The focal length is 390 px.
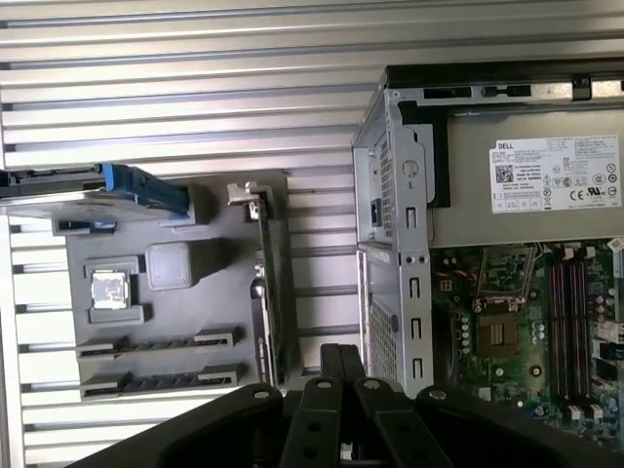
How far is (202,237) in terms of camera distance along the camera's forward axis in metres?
0.37

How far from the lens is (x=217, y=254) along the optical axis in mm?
340

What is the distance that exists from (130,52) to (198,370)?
31.9 centimetres

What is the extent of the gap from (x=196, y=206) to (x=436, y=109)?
21.8cm

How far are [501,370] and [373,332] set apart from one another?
16.0cm

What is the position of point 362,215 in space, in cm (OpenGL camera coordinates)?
(4.8, 2.1, -37.1)

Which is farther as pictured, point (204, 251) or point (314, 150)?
point (314, 150)

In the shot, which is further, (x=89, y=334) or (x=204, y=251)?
(x=89, y=334)

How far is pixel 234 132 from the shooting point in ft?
1.24

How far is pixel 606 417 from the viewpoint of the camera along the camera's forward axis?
14.70 inches

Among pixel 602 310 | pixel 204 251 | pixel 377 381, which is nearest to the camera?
pixel 377 381

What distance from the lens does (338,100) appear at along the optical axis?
37.6cm

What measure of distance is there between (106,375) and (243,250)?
180mm

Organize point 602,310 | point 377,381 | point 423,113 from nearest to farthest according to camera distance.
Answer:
point 377,381 < point 423,113 < point 602,310

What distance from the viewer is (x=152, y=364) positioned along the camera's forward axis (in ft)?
1.23

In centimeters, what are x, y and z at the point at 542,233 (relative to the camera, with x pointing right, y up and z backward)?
(13.5, 0.3, -22.5)

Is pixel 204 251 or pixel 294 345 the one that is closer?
pixel 204 251

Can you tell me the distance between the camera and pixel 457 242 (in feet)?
0.73

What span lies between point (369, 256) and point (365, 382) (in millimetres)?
194

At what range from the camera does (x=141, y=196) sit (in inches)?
9.72

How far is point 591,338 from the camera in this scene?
1.211 feet

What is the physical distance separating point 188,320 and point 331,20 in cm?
32.3

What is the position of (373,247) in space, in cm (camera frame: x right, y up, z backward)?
(4.6, -0.7, -29.0)
